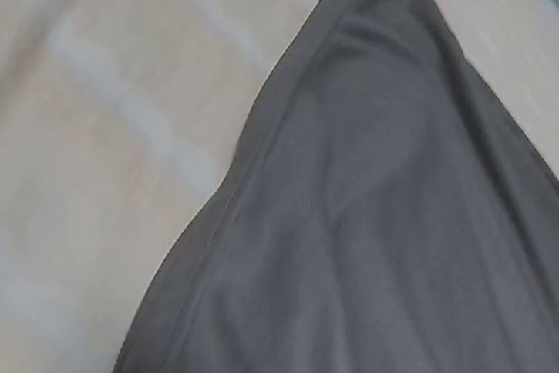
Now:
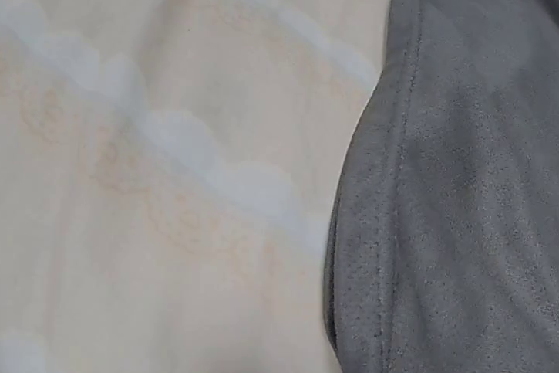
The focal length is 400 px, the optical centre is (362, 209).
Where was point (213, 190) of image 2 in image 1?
[4, 312]
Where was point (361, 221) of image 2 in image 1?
[142, 360]
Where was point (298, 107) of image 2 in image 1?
[110, 222]
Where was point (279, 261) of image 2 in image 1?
out of view
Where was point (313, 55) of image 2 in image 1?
[146, 155]
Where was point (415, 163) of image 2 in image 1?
[220, 295]
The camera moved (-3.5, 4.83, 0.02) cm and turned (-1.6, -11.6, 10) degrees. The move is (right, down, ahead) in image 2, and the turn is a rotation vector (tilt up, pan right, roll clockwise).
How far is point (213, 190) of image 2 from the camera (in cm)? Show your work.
Match in image 1: (4, 312)
Lens distortion: too large to triangulate
Depth: about 10.9 cm
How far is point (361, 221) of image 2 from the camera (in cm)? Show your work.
Match in image 1: (142, 360)
Lens distortion: too large to triangulate
Depth: about 12.0 cm
